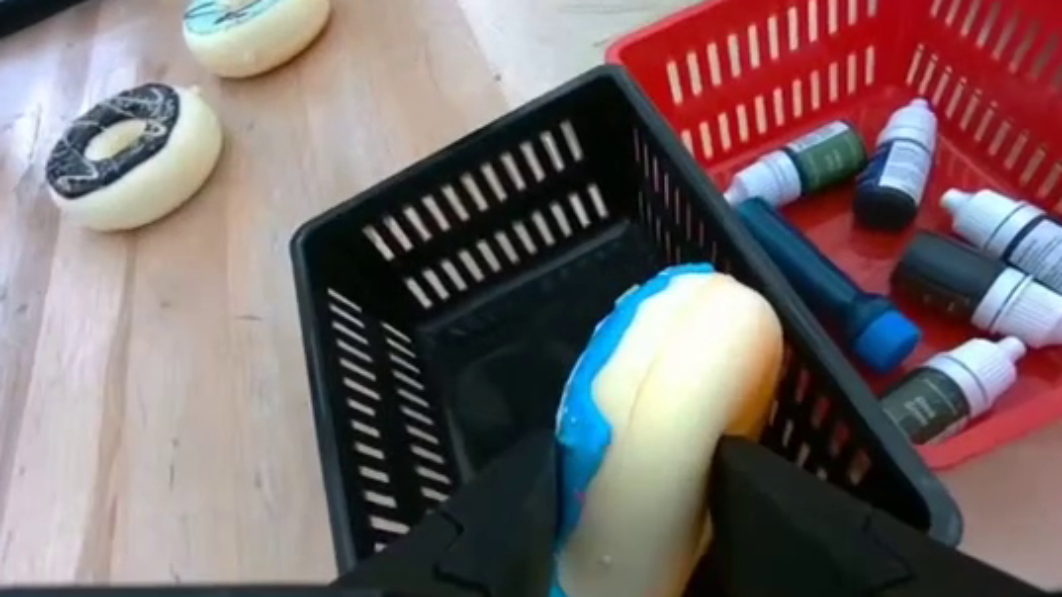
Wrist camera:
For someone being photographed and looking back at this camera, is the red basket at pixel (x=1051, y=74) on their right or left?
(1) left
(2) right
1
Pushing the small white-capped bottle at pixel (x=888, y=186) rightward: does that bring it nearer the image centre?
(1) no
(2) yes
1
